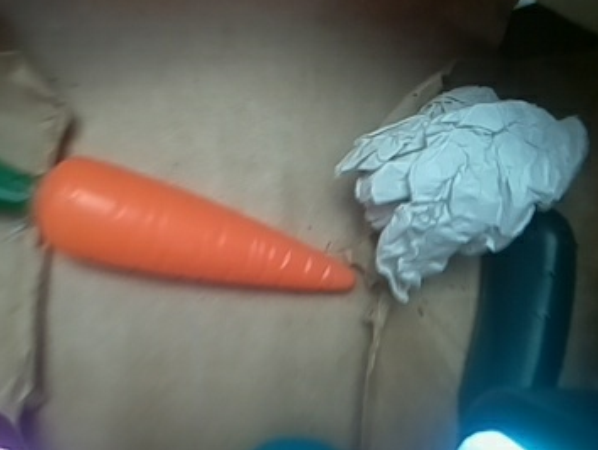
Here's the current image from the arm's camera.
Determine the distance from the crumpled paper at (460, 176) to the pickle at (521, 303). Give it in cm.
approximately 5.5 cm

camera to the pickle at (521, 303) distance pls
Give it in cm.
approximately 16.9 cm

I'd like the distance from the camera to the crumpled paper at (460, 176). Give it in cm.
approximately 13.5 cm

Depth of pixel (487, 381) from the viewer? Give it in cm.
approximately 17.1 cm

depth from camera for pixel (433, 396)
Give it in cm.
approximately 17.7 cm

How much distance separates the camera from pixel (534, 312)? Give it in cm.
approximately 16.7 cm

